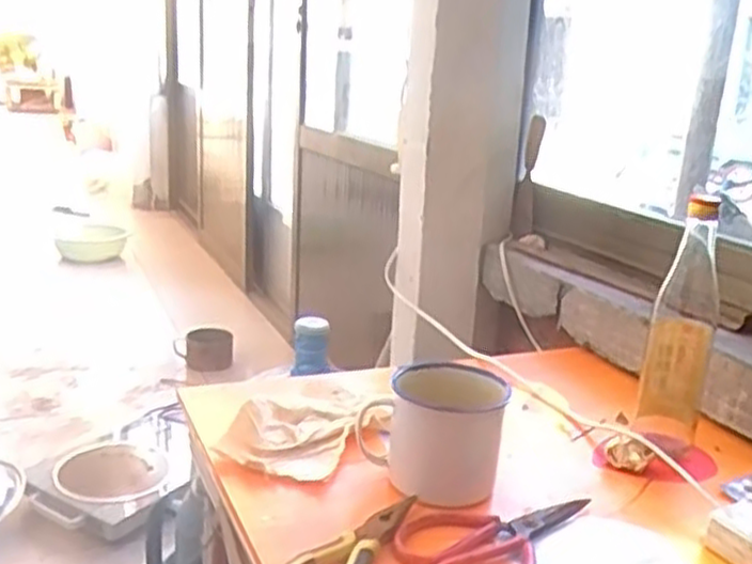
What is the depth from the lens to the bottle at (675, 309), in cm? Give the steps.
Opposite edges: (712, 196), (662, 449)
Physical size across the line of sight ≈ 26.5 cm
Size in the image = √((712 - 662)² + (449 - 196)²) = 258 px
Focal length ≈ 800 px
Depth = focal length × physical size / size in the image = 800 × 26.5 / 258 = 82.2 cm
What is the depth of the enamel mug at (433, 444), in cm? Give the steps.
Opposite edges: (356, 434), (501, 434)
Physical size across the line of sight ≈ 13.2 cm
Size in the image = 501 - 356 = 145 px
Depth = focal length × physical size / size in the image = 800 × 13.2 / 145 = 72.8 cm
